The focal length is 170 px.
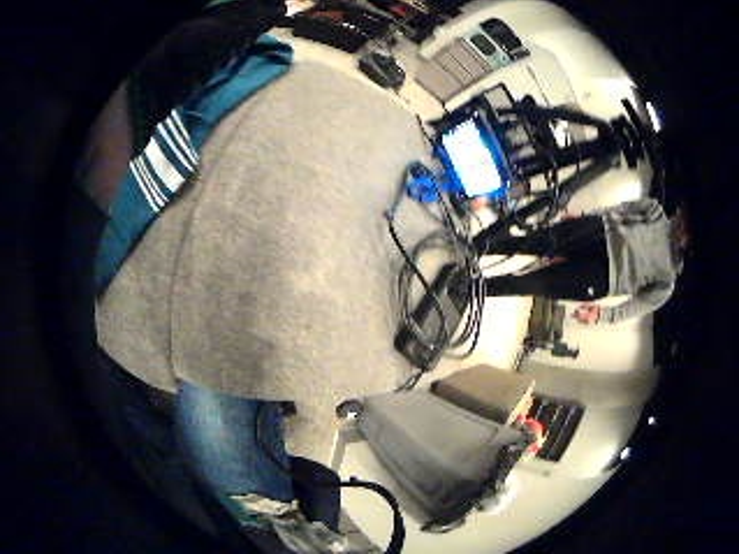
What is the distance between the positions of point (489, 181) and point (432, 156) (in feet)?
0.35

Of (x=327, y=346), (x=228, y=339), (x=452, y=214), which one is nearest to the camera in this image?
(x=228, y=339)

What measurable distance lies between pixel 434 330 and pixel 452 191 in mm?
223

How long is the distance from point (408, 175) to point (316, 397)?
27.9 cm

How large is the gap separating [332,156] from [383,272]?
142 millimetres

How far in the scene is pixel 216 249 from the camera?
114mm

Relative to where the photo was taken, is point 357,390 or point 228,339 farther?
point 357,390

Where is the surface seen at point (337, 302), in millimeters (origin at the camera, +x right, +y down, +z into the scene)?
(-31, 25, 167)

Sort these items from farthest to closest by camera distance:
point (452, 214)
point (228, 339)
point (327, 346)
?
point (452, 214)
point (327, 346)
point (228, 339)

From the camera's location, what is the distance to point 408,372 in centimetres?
21.2

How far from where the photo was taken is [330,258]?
16.4 centimetres

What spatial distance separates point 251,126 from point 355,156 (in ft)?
0.40

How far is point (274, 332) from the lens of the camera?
0.455ft

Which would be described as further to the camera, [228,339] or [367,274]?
[367,274]

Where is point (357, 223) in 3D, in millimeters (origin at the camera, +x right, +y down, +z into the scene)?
(-12, -56, 179)

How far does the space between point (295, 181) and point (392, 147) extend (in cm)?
15.0

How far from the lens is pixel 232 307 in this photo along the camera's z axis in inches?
4.79

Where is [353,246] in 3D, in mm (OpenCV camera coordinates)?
(-17, -31, 176)

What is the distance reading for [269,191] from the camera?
134 mm

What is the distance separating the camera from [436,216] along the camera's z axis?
23.4 centimetres

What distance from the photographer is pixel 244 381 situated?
0.12 metres

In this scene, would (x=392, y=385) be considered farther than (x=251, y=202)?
Yes

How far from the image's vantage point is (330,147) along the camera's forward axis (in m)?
0.16
